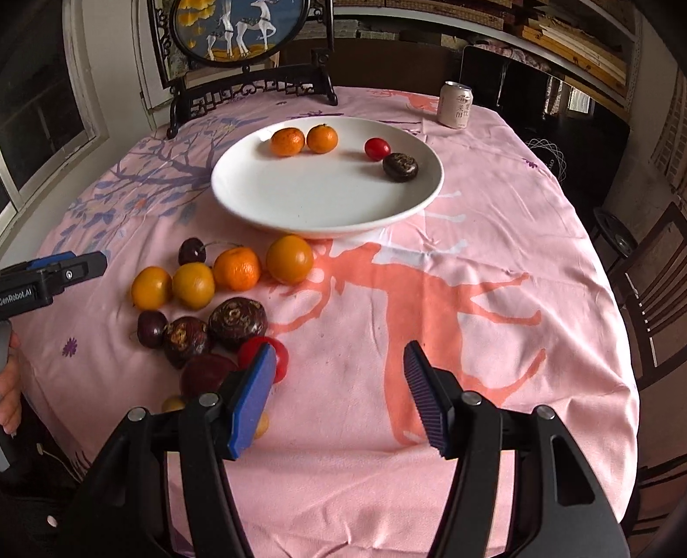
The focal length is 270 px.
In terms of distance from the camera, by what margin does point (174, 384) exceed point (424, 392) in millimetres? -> about 68 mm
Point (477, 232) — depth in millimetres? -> about 244 mm
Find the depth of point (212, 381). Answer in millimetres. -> about 130 mm
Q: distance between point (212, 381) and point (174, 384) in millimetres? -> about 56 mm
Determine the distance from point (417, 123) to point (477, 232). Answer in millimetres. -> about 299 mm
